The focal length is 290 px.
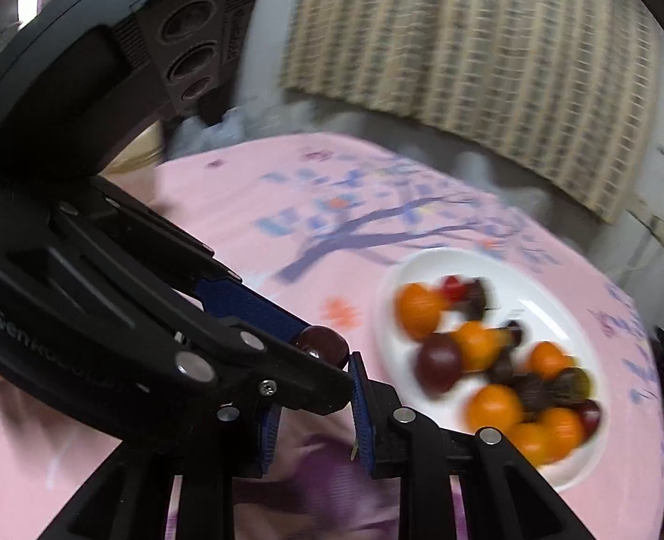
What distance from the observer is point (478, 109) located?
29.57 inches

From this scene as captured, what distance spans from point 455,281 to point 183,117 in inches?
66.91

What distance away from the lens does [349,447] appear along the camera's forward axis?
150 millimetres

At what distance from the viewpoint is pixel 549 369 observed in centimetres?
17.4

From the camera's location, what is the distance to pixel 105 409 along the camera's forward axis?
1.09 inches

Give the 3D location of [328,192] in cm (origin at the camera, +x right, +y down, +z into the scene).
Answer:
(-0.4, -11.4, 41.4)

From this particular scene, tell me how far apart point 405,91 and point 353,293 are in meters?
0.813

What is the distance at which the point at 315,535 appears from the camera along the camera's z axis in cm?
10.4

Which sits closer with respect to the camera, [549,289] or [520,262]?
[549,289]

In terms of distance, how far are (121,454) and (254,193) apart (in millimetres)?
357

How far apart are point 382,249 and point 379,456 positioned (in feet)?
0.887

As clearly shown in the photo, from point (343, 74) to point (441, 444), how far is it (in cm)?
123.8

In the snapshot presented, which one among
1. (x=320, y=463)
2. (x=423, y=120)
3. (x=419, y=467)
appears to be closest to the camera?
(x=419, y=467)

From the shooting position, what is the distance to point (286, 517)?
110mm

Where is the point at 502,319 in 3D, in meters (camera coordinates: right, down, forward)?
(0.180, 0.049, 0.262)

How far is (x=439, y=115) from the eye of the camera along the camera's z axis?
78.1cm

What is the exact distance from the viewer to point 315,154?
53.9 cm

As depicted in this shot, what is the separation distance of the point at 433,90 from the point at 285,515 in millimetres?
994

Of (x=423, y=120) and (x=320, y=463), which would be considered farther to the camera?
(x=423, y=120)

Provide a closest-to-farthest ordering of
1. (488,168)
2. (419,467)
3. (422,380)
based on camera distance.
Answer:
(419,467) → (422,380) → (488,168)

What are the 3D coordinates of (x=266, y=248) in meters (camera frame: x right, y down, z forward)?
(-0.066, -0.022, 0.284)

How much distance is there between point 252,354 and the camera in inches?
2.34

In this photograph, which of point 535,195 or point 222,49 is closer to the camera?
point 222,49
